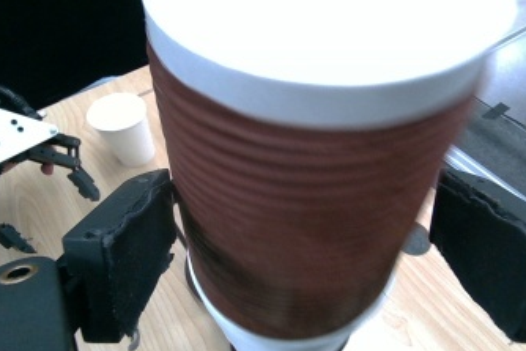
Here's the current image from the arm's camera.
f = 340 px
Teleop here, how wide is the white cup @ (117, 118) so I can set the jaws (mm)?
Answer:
Maybe 68 mm.
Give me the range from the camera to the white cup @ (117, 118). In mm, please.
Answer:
I'd say 459 mm.
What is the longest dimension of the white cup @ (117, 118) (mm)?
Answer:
It's about 109 mm long.
